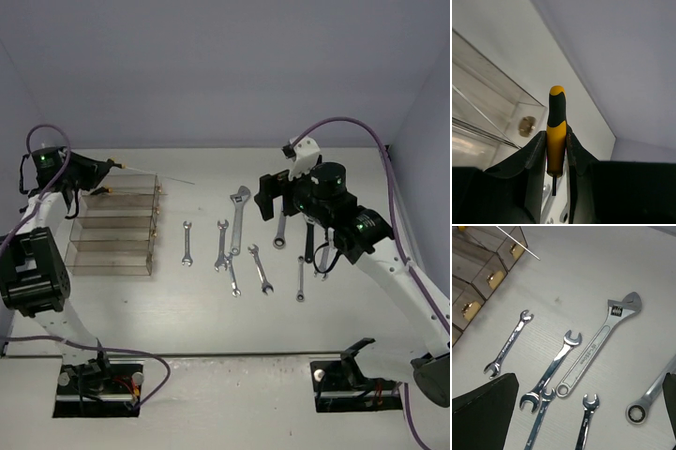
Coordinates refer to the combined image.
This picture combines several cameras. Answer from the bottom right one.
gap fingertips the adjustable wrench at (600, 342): 31.0 cm.
